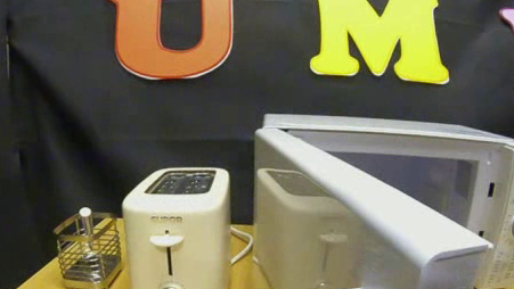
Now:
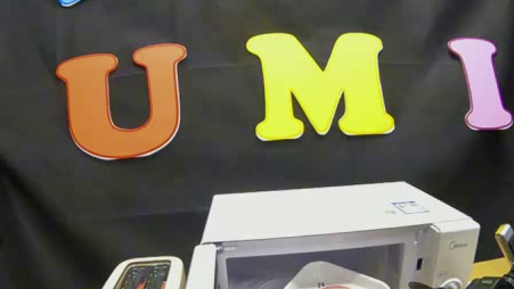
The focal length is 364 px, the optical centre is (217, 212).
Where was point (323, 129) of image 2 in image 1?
[378, 70]
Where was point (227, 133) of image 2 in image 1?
[279, 64]
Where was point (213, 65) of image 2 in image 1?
out of view
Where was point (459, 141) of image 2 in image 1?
[510, 105]
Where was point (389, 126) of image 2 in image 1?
[444, 77]
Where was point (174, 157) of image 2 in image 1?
[222, 84]
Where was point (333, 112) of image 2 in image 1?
[389, 55]
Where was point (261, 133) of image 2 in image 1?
[315, 66]
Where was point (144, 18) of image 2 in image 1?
out of view
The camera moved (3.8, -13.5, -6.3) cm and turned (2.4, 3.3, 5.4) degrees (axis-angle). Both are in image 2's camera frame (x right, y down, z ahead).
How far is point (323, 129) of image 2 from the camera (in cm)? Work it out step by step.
Same point in image 1: (378, 70)
Lens distortion: too large to triangulate
Depth ~ 80.1 cm
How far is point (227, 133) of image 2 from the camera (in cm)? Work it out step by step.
Same point in image 1: (279, 64)
Lens distortion: too large to triangulate
Depth ~ 79.7 cm
